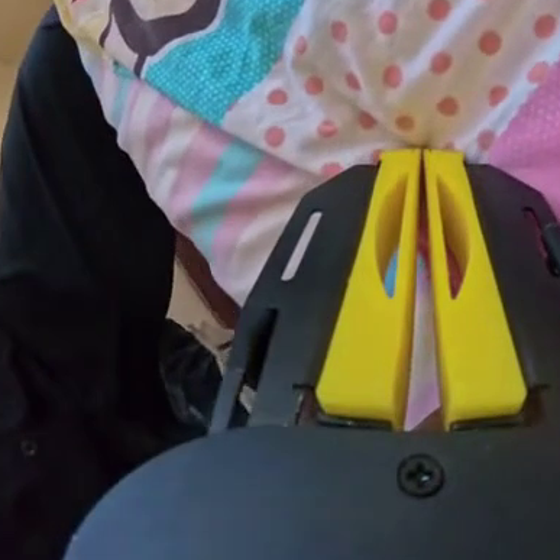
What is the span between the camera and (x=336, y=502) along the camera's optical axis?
0.057 metres

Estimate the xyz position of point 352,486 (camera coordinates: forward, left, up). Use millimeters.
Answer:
(57, -8, -31)

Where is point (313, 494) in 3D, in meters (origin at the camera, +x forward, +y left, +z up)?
(0.059, -0.003, -0.032)

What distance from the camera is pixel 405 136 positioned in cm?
12.1

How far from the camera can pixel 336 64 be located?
12.8cm

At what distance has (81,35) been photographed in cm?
26.5

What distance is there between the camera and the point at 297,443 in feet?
0.212

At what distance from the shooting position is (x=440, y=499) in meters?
0.053

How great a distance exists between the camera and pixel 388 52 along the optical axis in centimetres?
11.1

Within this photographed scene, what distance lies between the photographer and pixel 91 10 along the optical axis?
24.9 cm

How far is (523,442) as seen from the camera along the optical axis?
0.174ft
